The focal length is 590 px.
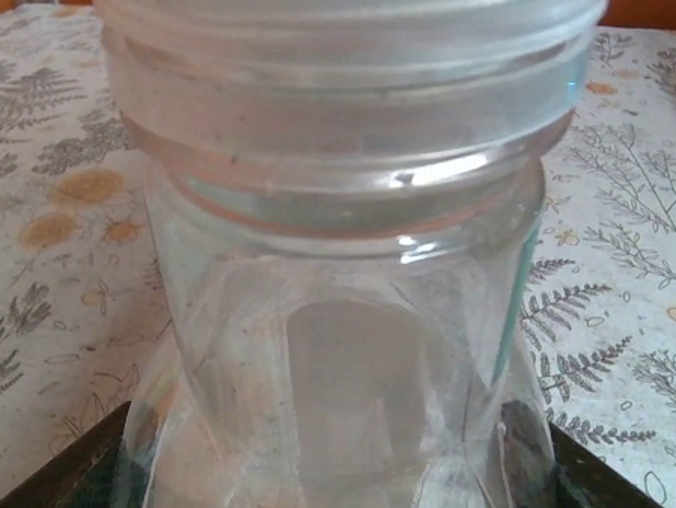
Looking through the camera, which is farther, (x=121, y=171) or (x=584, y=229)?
(x=121, y=171)

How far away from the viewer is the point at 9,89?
436mm

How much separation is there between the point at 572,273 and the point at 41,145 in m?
0.316

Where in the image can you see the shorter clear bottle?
[341,367]

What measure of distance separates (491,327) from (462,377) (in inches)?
1.23

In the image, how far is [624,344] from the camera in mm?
222

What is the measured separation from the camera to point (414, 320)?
225mm

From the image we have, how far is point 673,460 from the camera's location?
0.604ft

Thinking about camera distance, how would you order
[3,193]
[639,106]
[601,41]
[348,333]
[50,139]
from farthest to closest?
[601,41] → [639,106] → [50,139] → [3,193] → [348,333]

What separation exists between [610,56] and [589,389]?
13.80 inches

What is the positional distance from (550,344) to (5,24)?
24.39 inches

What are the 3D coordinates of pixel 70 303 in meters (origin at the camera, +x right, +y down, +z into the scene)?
(-0.113, 0.021, 0.243)

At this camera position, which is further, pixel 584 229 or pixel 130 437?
pixel 584 229

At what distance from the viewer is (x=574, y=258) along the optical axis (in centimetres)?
26.3

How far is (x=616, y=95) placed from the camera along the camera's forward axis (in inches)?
15.90

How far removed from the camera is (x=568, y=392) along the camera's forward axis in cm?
20.5

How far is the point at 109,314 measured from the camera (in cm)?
23.8

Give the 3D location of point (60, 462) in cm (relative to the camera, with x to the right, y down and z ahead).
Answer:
(-3.4, 2.5, 7.1)
